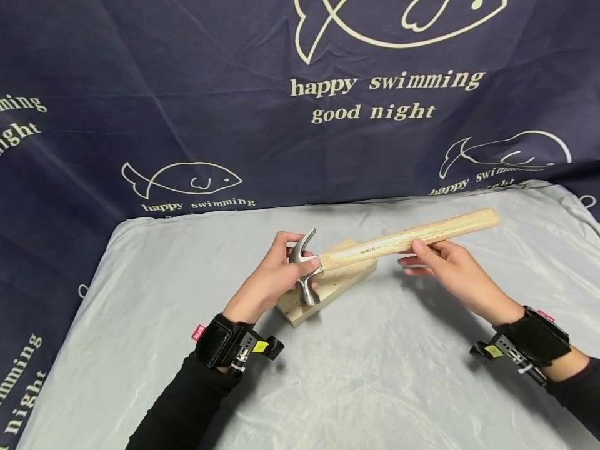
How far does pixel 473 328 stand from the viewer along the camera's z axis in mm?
479

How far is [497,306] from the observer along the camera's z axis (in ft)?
1.17

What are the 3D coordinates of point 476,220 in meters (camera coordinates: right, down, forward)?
(0.271, -0.007, 0.441)

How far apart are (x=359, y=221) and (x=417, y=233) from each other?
21.8 cm

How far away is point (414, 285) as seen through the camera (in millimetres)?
544

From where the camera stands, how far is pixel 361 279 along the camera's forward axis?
1.782ft

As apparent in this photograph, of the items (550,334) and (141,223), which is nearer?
(550,334)

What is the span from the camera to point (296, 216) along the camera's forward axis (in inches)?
26.90

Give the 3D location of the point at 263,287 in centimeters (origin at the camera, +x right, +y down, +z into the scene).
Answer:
(-4.6, 8.8, 36.7)

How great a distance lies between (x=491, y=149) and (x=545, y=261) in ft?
0.84

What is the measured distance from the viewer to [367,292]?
1.792 ft

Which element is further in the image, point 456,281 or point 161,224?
point 161,224

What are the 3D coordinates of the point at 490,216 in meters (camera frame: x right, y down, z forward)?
(0.292, -0.014, 0.438)

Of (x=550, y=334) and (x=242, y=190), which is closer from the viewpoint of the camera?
(x=550, y=334)

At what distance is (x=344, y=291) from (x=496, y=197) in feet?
1.42

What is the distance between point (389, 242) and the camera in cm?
44.5

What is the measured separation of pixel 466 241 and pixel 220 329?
52.8 centimetres

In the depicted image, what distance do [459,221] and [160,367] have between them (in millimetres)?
550

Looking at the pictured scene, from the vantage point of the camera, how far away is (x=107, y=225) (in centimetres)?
67.1

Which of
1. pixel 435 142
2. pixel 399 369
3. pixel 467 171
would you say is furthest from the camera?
pixel 467 171

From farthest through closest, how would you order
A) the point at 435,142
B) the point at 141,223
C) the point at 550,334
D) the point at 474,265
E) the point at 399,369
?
the point at 141,223 → the point at 435,142 → the point at 399,369 → the point at 474,265 → the point at 550,334

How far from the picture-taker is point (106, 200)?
25.61 inches

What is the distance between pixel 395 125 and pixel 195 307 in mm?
497
